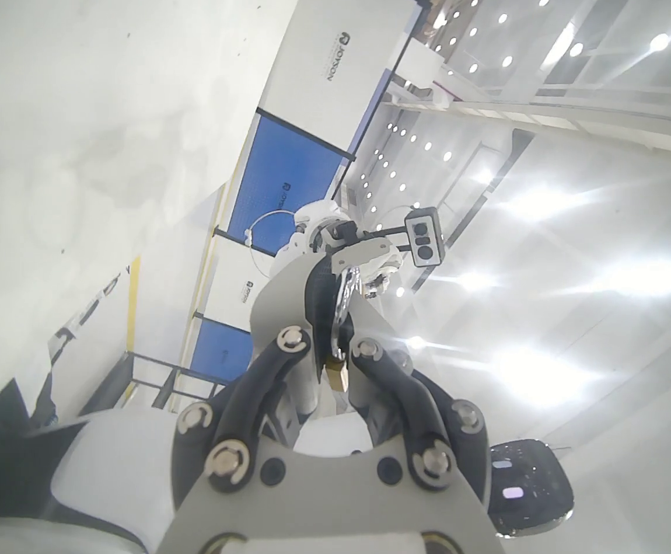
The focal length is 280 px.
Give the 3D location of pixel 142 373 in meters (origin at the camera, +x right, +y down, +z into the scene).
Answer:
(-1.946, 0.970, 2.749)

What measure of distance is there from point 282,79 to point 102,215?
2.969 metres

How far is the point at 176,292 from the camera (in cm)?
307.0

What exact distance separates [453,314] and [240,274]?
3575 millimetres

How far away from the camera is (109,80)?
6.88 inches

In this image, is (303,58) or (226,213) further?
(226,213)

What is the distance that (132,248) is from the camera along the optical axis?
0.337 m

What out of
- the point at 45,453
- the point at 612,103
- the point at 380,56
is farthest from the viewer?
the point at 612,103

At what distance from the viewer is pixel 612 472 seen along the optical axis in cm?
232.0

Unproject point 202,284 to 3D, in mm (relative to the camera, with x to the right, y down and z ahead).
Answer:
(-1896, 108, 3961)

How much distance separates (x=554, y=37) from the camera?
370.7cm

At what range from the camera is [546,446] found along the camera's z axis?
54.3 cm

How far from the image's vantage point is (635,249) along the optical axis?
2.479m

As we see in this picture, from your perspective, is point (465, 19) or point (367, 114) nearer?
point (367, 114)

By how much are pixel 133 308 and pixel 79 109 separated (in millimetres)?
2437

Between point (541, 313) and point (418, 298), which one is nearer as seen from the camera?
point (541, 313)

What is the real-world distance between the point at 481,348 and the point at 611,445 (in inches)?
72.18

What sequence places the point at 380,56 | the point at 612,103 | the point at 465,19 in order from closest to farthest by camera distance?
the point at 380,56
the point at 612,103
the point at 465,19

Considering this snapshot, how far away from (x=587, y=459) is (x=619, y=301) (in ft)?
5.338

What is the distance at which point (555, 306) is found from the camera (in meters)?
3.176

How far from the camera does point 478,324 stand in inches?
166.82

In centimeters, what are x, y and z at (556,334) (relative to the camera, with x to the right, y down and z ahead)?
(257.3, 66.6, 310.8)

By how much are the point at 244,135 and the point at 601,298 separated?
367.8 centimetres
